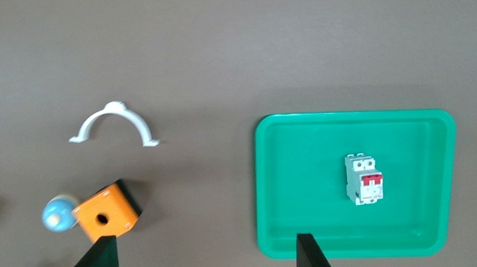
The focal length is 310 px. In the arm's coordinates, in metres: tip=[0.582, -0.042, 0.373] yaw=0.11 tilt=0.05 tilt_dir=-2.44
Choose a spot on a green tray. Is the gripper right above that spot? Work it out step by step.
Green tray: at (301, 148)
Spot straight below the gripper: (228, 131)
Offset right in the image ≈ 0.128 m
Offset up in the image ≈ -0.031 m
Image right, in the arm's axes = (cos(yaw), sin(yaw)) = (cos(0.11), sin(0.11)) = (0.994, 0.110)
Image up, in the arm's axes = (-sin(yaw), cos(yaw)) = (-0.110, 0.994)
Move = offset right × image right + offset up × image up = 0.128 × (0.994, 0.110) + (-0.031) × (-0.110, 0.994) = (0.131, -0.017) m
Target = tip + move = (0.582, -0.042) + (0.131, -0.017) = (0.713, -0.059) m
Length of the move = √(0.131² + (-0.017)²) = 0.132 m
Lined up (within 0.02 m)? 0.132 ≥ 0.02, so no
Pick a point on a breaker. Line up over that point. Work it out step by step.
Breaker: at (364, 187)
Spot straight below the gripper: (228, 131)
Offset right in the image ≈ 0.215 m
Offset up in the image ≈ -0.081 m
Image right, in the arm's axes = (cos(yaw), sin(yaw)) = (cos(0.11), sin(0.11)) = (0.994, 0.110)
Image up, in the arm's axes = (-sin(yaw), cos(yaw)) = (-0.110, 0.994)
Move = offset right × image right + offset up × image up = 0.215 × (0.994, 0.110) + (-0.081) × (-0.110, 0.994) = (0.223, -0.057) m
Target = tip + move = (0.582, -0.042) + (0.223, -0.057) = (0.805, -0.099) m
Length of the move = √(0.223² + (-0.057)²) = 0.230 m
Lined up before the move (within 0.02 m)? 0.230 ≥ 0.02, so no
